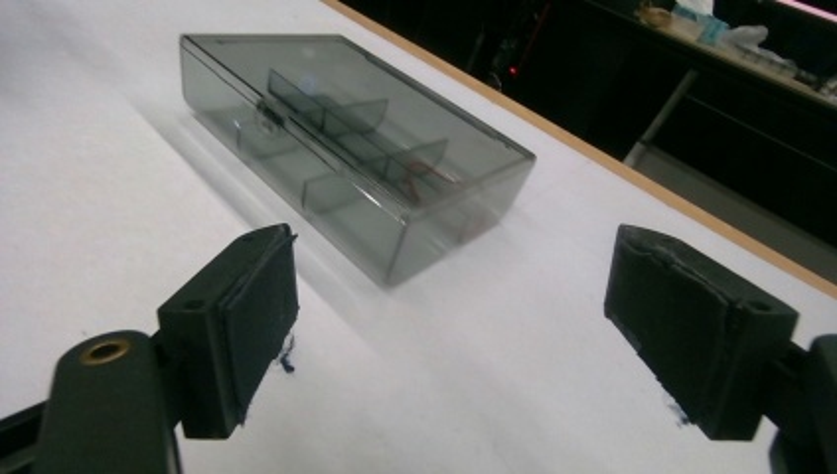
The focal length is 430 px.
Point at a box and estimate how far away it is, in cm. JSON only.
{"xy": [393, 170], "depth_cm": 26.4}
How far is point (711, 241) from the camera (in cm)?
35.6
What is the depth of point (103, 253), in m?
0.175
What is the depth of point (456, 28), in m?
1.518
